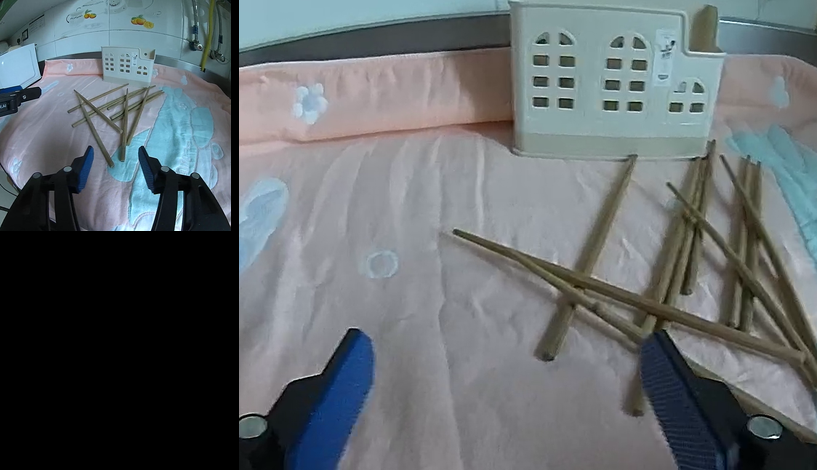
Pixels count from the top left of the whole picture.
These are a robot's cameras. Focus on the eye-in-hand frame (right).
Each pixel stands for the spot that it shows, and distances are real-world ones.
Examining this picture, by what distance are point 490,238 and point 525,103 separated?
13.9cm

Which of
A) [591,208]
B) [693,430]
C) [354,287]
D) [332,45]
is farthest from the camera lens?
[332,45]

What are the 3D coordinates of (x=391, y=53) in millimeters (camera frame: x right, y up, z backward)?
(-140, 187, -420)

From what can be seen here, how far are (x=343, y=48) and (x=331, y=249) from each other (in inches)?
9.38

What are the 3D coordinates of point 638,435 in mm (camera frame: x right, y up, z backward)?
(54, -97, -197)

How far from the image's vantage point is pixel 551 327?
0.252 meters

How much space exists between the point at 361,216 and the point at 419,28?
0.703ft

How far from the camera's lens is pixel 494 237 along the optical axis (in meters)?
0.315

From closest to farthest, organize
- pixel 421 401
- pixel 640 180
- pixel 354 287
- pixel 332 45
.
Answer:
pixel 421 401 < pixel 354 287 < pixel 640 180 < pixel 332 45

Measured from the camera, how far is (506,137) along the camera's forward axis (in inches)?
17.29

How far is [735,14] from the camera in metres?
0.464

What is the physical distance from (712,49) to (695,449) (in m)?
0.391

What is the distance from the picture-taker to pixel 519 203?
1.145ft

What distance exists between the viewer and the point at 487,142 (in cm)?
43.1

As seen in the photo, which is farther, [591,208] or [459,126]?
[459,126]

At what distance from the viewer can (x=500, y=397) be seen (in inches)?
8.47

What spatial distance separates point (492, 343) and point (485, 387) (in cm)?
2.9

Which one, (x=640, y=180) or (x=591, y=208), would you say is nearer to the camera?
(x=591, y=208)

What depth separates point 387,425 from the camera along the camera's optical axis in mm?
199

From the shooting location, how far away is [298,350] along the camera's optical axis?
23.1 cm

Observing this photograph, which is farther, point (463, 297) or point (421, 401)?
point (463, 297)

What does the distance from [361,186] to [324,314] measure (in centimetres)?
14.8

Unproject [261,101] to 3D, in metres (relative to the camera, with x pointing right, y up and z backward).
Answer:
(-0.285, 0.142, -0.406)
